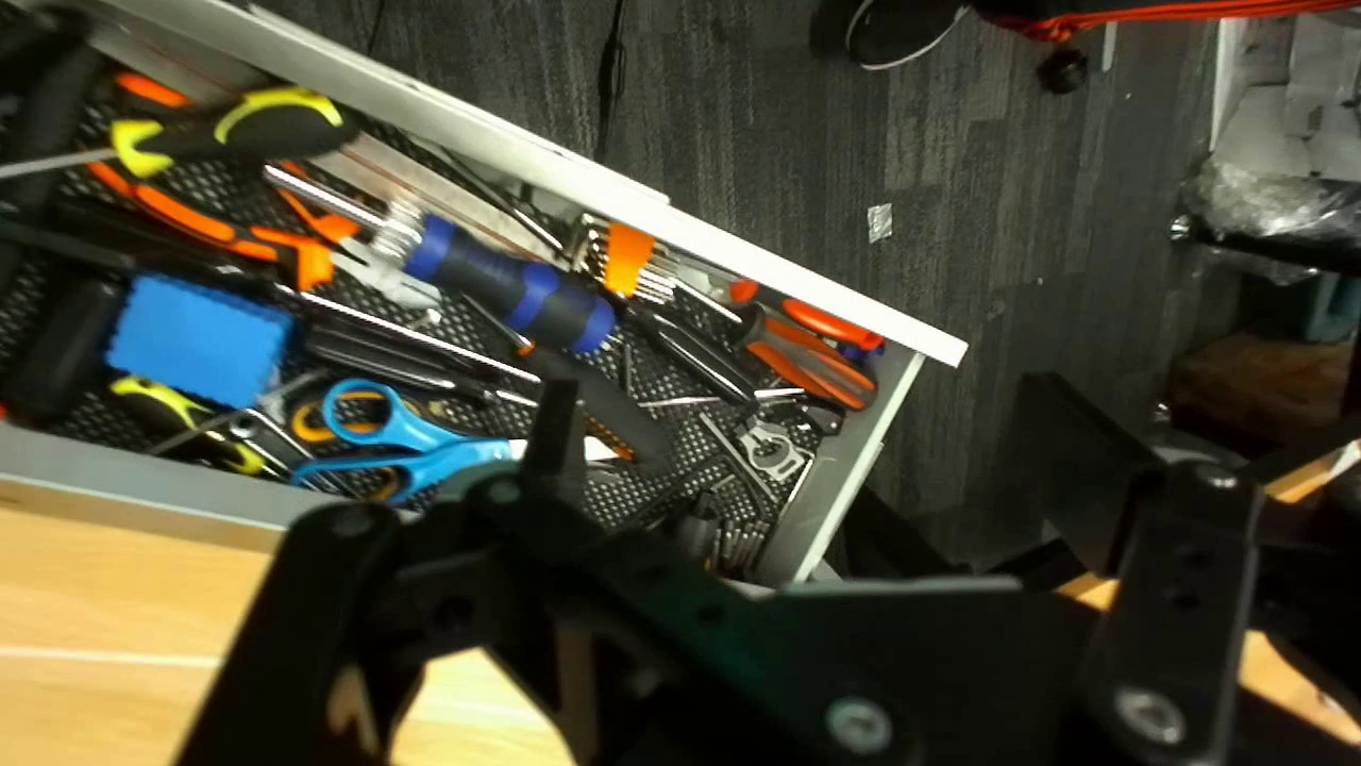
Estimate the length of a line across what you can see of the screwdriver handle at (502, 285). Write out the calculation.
Real size ≈ 10.3 cm
Opposite edges: (416, 248), (609, 332)
Size in pixels = √((609 − 416)² + (332 − 248)²) = 210 px
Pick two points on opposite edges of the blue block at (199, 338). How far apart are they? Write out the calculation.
Real size ≈ 4.5 cm
Opposite edges: (183, 389), (215, 289)
Size in pixels = √((215 − 183)² + (389 − 289)²) = 105 px
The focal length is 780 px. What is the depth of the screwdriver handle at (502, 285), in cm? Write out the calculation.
Depth = focal length × real size ÷ size in pixels = 780 × 10.3 ÷ 210 = 38.3 cm
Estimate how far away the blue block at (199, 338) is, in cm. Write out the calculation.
Depth = focal length × real size ÷ size in pixels = 780 × 4.5 ÷ 105 = 33.4 cm
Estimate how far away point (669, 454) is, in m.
0.483
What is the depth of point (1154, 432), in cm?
165.7
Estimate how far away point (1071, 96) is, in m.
1.310
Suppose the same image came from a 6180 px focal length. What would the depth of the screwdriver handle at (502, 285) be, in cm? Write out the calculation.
Depth = focal length × real size ÷ size in pixels = 6180 × 10.3 ÷ 210 = 303.1 cm
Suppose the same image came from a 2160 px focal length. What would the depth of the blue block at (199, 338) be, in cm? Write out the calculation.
Depth = focal length × real size ÷ size in pixels = 2160 × 4.5 ÷ 105 = 92.6 cm
